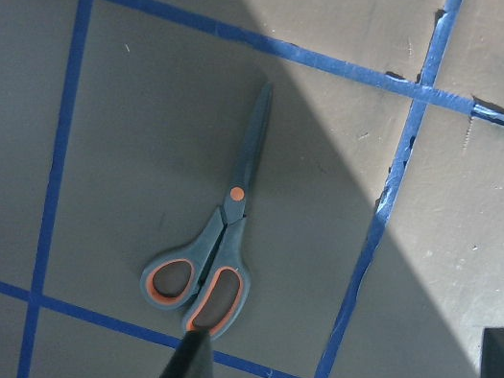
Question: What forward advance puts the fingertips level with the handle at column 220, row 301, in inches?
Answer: 6.8

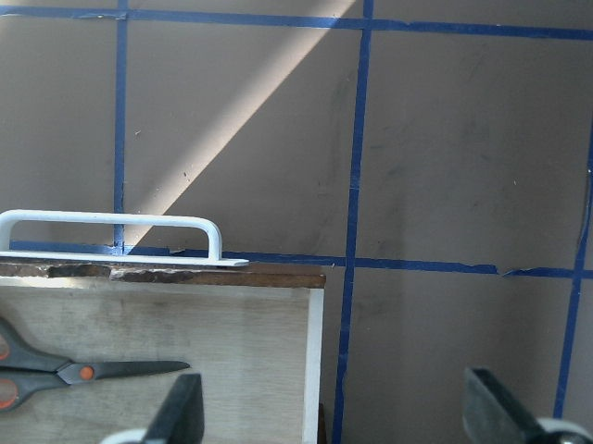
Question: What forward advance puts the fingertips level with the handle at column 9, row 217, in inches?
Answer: 5.8

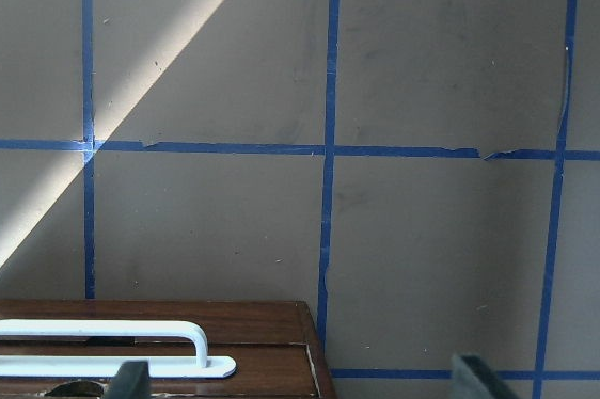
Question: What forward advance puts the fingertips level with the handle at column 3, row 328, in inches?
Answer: 7.1

